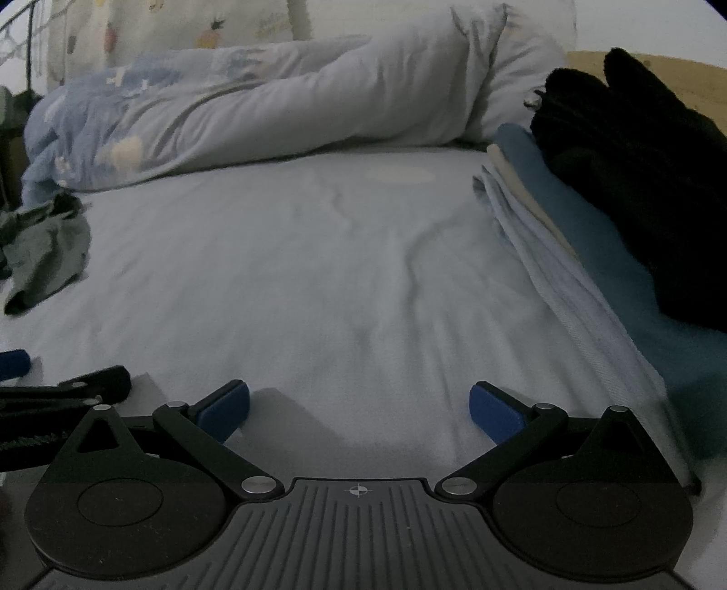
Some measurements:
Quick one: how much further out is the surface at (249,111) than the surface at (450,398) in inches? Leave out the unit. 12.5
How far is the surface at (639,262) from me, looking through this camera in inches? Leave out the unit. 5.2
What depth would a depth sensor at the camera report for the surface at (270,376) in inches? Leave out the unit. 6.1
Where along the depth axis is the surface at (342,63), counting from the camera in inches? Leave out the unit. 18.9
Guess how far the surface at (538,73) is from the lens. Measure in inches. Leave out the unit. 19.6
